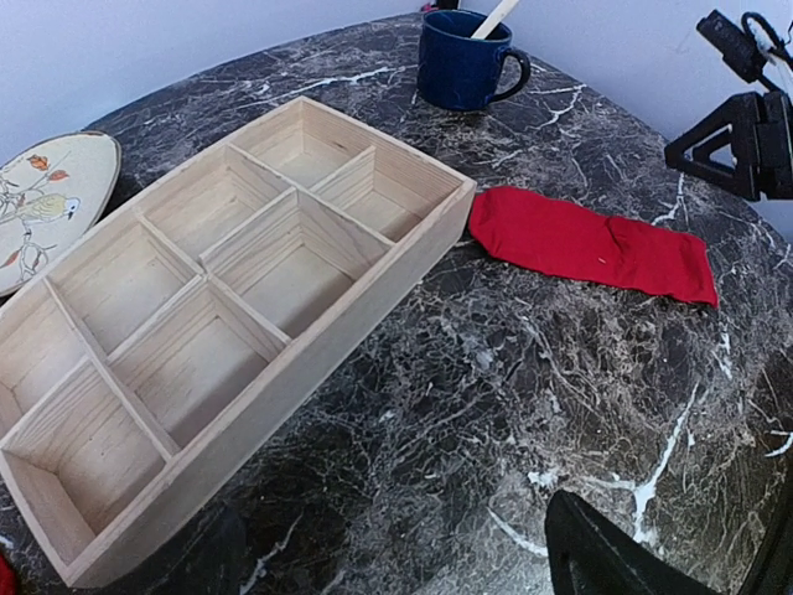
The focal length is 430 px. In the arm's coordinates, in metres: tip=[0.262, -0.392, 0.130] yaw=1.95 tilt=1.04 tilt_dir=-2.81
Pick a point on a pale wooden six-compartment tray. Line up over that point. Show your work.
Pale wooden six-compartment tray: at (169, 341)
Where the gripper would land: (372, 544)
Error right in the picture ≈ -0.118 m
Error up in the picture ≈ 0.100 m
Picture right, in the arm's axes = (cos(yaw), sin(yaw)) = (cos(1.95), sin(1.95)) = (-0.370, 0.929)
Picture up, in the arm's axes = (-sin(yaw), cos(yaw)) = (-0.929, -0.370)
Move = error right * picture right + error up * picture up = -0.118 * (-0.370, 0.929) + 0.100 * (-0.929, -0.370) = (-0.049, -0.147) m
Target = tip + move = (0.262, -0.392) + (-0.049, -0.147) = (0.213, -0.539) m
Length of the move = sqrt((-0.049)^2 + (-0.147)^2) = 0.155 m
Lined up to begin with (within 0.02 m)? 0.155 >= 0.02, so no
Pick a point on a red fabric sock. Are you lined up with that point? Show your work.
Red fabric sock: at (549, 236)
Where the gripper would land: (372, 544)
Error right in the picture ≈ 0.129 m
Error up in the picture ≈ 0.203 m
Picture right, in the arm's axes = (cos(yaw), sin(yaw)) = (cos(1.95), sin(1.95)) = (-0.370, 0.929)
Picture up, in the arm's axes = (-sin(yaw), cos(yaw)) = (-0.929, -0.370)
Move = error right * picture right + error up * picture up = 0.129 * (-0.370, 0.929) + 0.203 * (-0.929, -0.370) = (-0.236, 0.045) m
Target = tip + move = (0.262, -0.392) + (-0.236, 0.045) = (0.026, -0.347) m
Length of the move = sqrt((-0.236)^2 + 0.045^2) = 0.240 m
Lined up (within 0.02 m)? 0.240 >= 0.02, so no
